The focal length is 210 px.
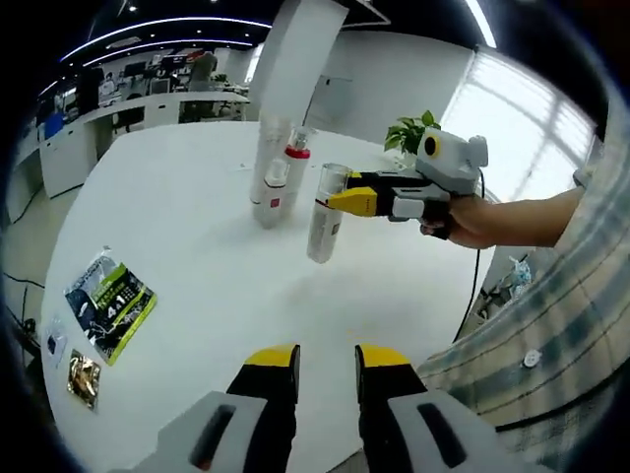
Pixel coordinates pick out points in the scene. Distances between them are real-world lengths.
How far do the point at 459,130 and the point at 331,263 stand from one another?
246.4 centimetres

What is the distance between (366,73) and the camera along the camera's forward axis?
7.122 ft

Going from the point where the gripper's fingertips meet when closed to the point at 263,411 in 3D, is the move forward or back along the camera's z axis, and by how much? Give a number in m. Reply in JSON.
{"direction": "back", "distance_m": 0.072}

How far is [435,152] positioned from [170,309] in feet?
1.15

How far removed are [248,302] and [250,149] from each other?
538 millimetres

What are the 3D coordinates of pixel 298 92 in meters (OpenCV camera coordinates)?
(-0.337, -2.071, 2.152)

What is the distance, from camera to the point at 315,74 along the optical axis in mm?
2029

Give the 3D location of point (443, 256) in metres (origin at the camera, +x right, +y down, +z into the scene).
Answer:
(0.315, 0.019, 0.487)

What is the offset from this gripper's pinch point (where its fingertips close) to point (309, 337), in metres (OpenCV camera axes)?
(-0.015, 0.053, 0.106)

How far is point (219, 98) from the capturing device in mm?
1628

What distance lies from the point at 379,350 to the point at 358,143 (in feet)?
4.47

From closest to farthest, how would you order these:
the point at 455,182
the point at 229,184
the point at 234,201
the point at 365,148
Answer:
the point at 455,182
the point at 234,201
the point at 229,184
the point at 365,148

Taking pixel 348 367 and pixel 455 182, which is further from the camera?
pixel 348 367

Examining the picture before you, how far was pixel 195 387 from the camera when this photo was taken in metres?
0.14

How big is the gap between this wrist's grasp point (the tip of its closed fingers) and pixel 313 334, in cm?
12.2

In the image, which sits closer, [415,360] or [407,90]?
[415,360]

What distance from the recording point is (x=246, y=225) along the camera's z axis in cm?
33.2

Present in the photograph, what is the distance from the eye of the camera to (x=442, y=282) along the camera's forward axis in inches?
15.78

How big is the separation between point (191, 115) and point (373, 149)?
9.331ft

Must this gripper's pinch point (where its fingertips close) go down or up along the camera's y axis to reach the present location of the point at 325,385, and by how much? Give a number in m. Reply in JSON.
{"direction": "down", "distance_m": 0.097}

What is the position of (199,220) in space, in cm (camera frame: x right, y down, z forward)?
(-20.9, -4.9, 30.1)

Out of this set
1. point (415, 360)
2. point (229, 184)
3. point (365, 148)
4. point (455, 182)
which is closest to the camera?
point (455, 182)

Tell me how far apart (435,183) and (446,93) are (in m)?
2.59

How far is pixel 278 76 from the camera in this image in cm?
183.0

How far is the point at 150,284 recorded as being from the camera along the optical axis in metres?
0.19

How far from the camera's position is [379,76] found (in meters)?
2.08

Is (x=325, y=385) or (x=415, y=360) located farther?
(x=415, y=360)
